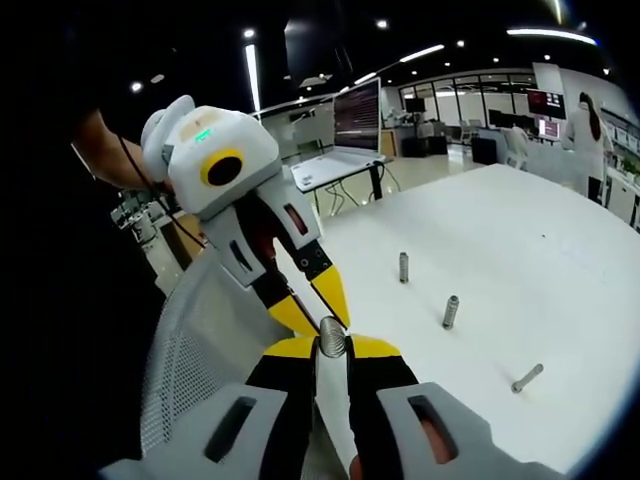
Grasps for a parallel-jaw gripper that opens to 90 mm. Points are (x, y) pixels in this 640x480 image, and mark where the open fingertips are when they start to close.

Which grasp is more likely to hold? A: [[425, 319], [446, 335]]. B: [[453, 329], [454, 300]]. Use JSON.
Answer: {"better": "B", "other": "misses"}

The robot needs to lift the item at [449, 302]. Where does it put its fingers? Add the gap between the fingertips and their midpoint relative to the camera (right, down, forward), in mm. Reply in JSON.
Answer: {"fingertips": [[438, 311], [462, 315]], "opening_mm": 35, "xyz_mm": [163, 92, 238]}

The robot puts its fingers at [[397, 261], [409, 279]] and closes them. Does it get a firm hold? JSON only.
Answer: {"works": true}

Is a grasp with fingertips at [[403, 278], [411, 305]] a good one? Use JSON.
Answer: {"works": false, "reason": "misses"}

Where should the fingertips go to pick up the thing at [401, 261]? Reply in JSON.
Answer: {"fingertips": [[388, 272], [418, 266]]}

